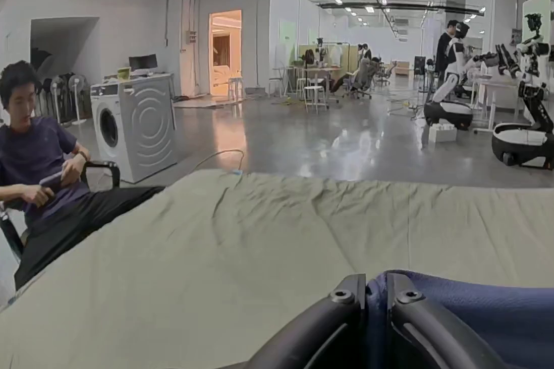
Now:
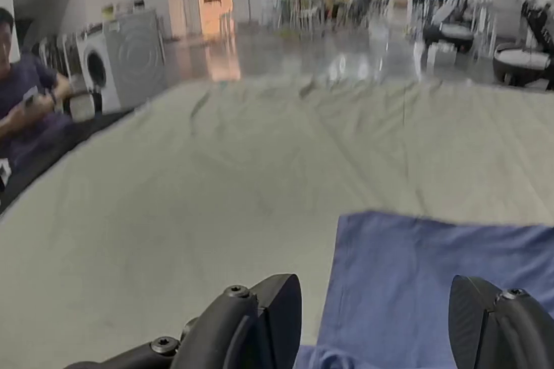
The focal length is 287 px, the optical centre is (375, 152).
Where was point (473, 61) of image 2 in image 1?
[472, 136]
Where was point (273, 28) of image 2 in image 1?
[279, 96]
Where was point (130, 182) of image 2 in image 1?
[164, 283]
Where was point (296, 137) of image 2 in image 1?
[314, 254]
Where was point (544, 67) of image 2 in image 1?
[541, 143]
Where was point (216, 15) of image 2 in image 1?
[224, 79]
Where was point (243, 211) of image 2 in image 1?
[276, 327]
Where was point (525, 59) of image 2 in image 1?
[523, 138]
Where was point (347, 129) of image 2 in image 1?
[358, 247]
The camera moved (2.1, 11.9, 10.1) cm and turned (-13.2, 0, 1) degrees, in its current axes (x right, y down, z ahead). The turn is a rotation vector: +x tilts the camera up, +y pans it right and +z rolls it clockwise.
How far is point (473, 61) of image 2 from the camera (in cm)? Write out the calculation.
Match in image 1: (472, 136)
Lens distortion: too large to triangulate
Depth: about 343.0 cm
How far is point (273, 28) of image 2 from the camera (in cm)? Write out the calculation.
Match in image 1: (279, 96)
Lens distortion: too large to triangulate
Depth: about 578.2 cm
